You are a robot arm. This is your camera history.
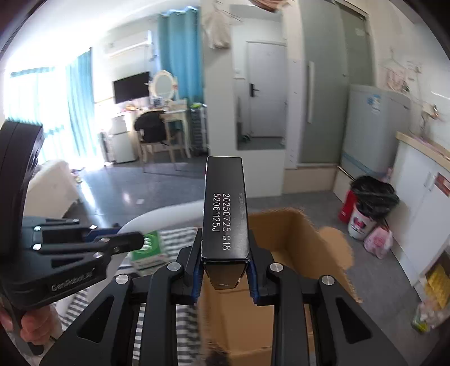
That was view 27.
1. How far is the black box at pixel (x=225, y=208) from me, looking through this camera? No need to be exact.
0.1 metres.
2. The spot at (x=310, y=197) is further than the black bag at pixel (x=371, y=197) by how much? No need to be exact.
0.7 metres.
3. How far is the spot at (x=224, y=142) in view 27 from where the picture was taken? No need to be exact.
1.2 metres.
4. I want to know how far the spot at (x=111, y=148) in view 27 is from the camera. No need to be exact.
2.3 metres.
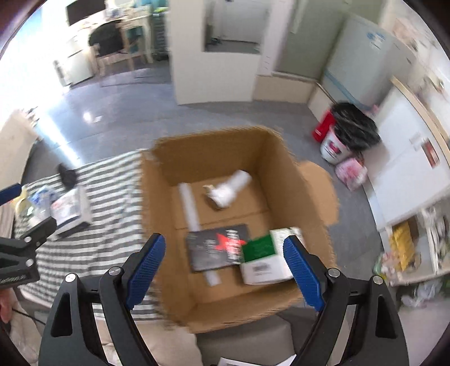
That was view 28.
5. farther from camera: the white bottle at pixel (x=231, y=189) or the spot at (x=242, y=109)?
The spot at (x=242, y=109).
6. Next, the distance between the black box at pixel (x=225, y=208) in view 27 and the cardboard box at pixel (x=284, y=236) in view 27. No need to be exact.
0.4 metres.
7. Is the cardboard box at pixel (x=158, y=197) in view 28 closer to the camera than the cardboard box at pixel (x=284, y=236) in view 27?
Yes.
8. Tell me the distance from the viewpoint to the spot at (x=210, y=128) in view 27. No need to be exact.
1.2 metres.
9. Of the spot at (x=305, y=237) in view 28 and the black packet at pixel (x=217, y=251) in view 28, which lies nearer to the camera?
The spot at (x=305, y=237) in view 28.
